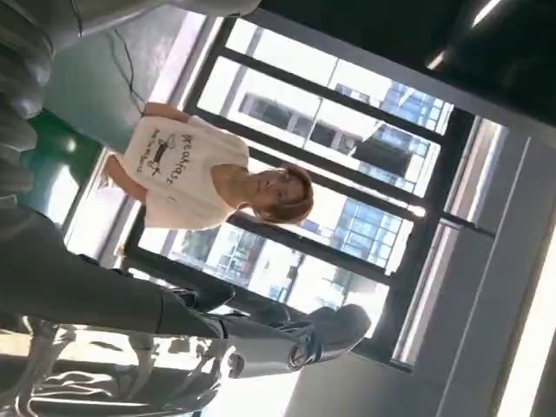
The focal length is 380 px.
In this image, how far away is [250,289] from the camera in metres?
2.77

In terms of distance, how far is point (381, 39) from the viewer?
1.238 feet

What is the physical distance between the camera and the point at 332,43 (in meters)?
0.39

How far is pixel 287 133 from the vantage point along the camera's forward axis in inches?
119.51
